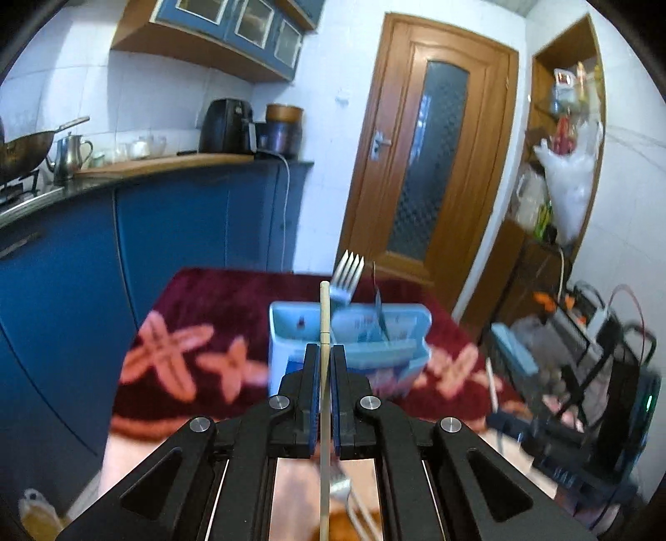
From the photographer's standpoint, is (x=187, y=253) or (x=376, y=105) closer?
(x=187, y=253)

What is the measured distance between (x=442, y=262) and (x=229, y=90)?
1.699m

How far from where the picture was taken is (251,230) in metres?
1.115

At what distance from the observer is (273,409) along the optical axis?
0.077 m

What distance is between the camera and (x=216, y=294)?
433 millimetres

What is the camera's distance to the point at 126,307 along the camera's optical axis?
542 millimetres

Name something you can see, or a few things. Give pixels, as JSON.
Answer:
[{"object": "single chopstick", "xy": [324, 333]}]

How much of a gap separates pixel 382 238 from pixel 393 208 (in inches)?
7.96

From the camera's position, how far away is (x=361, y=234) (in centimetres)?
158.3

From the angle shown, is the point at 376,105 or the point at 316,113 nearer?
the point at 376,105

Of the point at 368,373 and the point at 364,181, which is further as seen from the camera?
the point at 364,181

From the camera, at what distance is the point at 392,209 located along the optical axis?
1.464 m

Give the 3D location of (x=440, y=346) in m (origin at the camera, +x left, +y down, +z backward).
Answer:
(-0.200, 0.110, -0.416)

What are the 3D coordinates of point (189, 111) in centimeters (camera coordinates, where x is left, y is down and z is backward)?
(70.7, -89.1, -95.5)

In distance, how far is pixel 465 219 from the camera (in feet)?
4.417

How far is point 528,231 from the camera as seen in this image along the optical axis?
921 millimetres

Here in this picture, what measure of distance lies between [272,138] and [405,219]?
904 mm

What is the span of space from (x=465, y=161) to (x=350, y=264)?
138.3 cm
